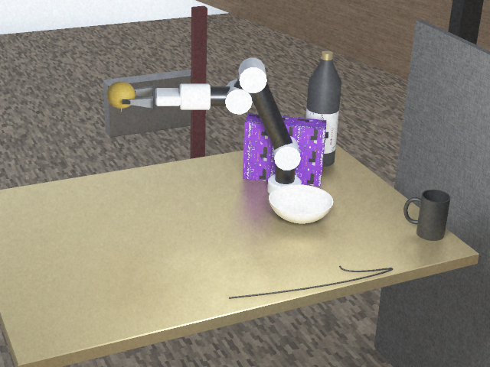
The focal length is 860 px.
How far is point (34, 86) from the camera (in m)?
5.188
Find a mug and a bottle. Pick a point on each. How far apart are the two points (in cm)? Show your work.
Mug: at (430, 214), depth ≈ 198.8 cm
Bottle: at (325, 102), depth ≈ 226.4 cm
Offset across the image ≈ 35.8 cm
Depth offset = 226.4 - 198.8 = 27.6 cm
Total distance = √(offset across the image² + depth offset²) = √(35.8² + 27.6²) = 45.2 cm
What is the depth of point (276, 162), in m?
2.133
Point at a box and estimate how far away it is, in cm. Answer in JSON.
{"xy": [263, 149], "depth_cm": 222.3}
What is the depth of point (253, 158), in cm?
223.9
